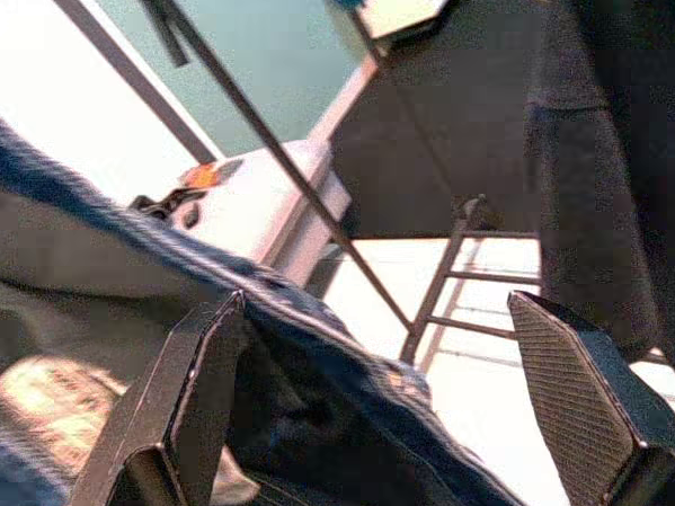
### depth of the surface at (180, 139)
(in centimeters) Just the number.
133.3

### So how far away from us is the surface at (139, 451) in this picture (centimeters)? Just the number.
6.6

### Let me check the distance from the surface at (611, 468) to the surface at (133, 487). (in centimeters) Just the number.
7.1

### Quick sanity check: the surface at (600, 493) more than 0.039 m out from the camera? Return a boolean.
True

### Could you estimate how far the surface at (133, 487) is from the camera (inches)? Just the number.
2.6

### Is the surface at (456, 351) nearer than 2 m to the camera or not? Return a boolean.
True

